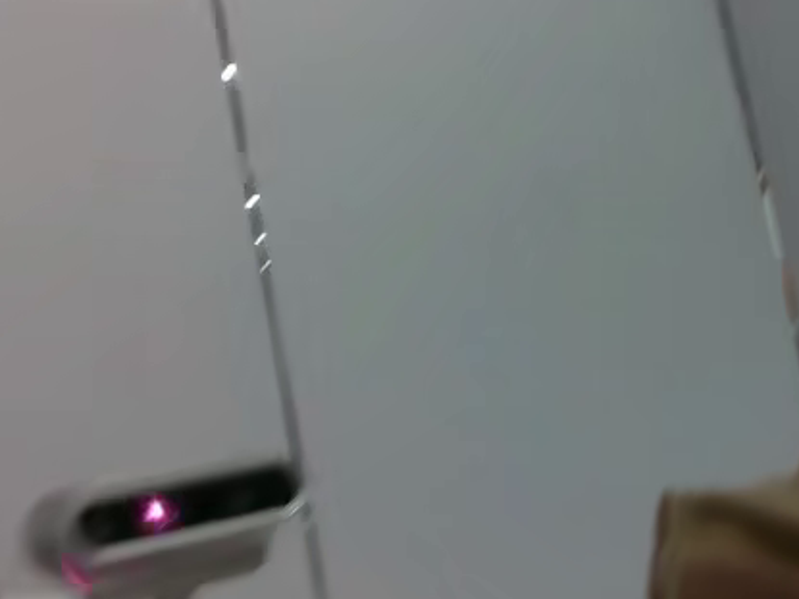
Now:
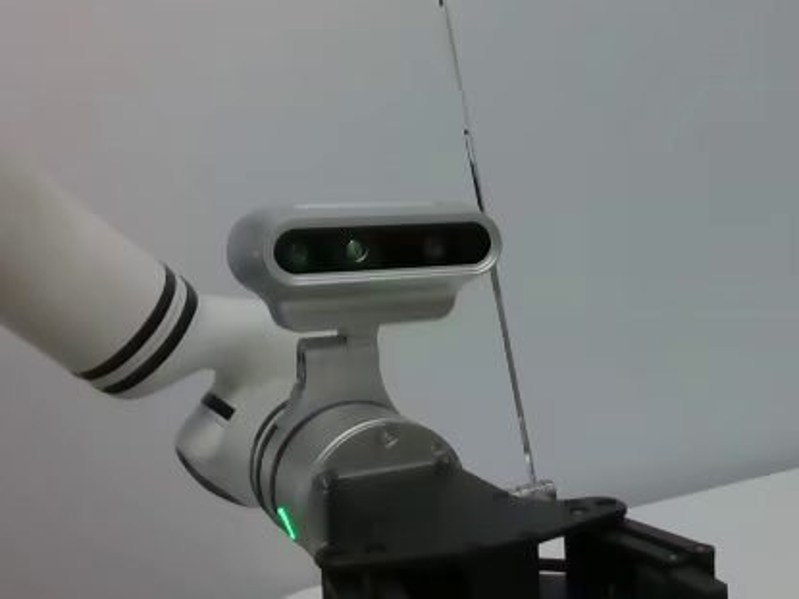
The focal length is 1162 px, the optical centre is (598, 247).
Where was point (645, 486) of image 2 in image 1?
out of view
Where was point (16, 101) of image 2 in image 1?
out of view
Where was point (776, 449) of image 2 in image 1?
out of view
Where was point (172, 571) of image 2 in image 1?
out of view
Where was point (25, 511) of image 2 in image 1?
out of view
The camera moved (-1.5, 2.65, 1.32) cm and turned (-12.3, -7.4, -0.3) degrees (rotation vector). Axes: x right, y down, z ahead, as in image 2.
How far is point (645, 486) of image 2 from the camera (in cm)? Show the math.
In image 1: out of view, so can't triangulate
Estimated depth ≈ 95.8 cm
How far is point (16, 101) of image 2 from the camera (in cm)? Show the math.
In image 1: out of view, so can't triangulate
Estimated depth ≈ 83.7 cm
